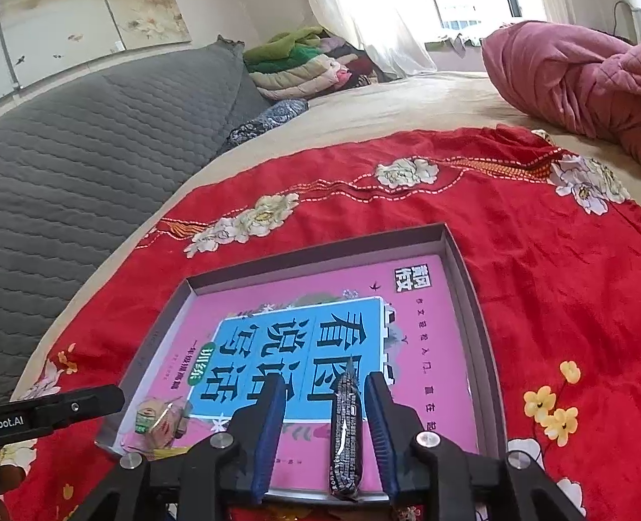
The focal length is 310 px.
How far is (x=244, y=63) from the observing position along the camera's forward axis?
1.564 metres

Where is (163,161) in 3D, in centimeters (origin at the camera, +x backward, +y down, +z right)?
(-93.0, -35.6, -53.6)

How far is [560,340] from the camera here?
0.160 metres

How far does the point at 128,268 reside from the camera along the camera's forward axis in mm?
510

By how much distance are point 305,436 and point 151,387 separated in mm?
179

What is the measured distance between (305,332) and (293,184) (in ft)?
1.127

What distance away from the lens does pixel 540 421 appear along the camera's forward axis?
12.7 cm

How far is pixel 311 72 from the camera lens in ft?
5.183

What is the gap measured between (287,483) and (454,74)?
1.659m

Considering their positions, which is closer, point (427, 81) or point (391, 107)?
point (391, 107)

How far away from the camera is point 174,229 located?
56.9cm

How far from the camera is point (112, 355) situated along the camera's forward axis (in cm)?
31.1

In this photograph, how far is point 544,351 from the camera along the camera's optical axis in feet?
0.527

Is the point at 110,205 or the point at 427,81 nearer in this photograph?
the point at 110,205

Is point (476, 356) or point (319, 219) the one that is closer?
point (476, 356)

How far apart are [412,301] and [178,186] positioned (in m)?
0.975

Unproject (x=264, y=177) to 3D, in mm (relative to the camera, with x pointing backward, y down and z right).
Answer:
(-597, -168, -111)
